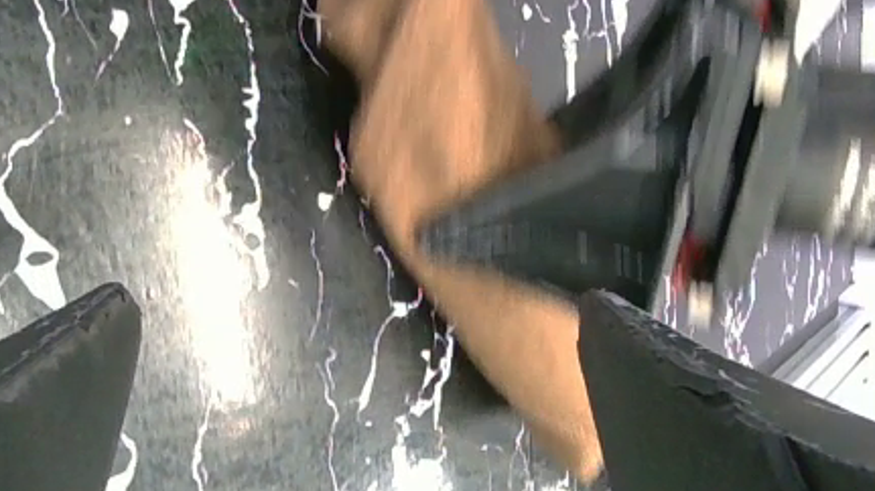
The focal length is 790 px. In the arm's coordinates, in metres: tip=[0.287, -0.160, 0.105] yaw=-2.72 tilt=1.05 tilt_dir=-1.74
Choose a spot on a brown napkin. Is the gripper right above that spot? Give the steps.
Brown napkin: pixel (447, 118)
Spot straight below the gripper: (118, 252)
Error right in the image ≈ 0.090 m
Error up in the image ≈ 0.040 m
Image right, in the arm's axes = (cos(yaw), sin(yaw)) = (cos(-2.72), sin(-2.72)) = (-0.912, -0.409)
Image up, in the arm's axes = (-sin(yaw), cos(yaw)) = (0.409, -0.912)
Move = error right * image right + error up * image up = 0.090 * (-0.912, -0.409) + 0.040 * (0.409, -0.912) = (-0.066, -0.073) m
New position = tip + move = (0.287, -0.160) + (-0.066, -0.073) = (0.221, -0.233) m
Distance to move = sqrt((-0.066)^2 + (-0.073)^2) = 0.098 m
Lined up (within 0.02 m)? 0.098 >= 0.02, so no
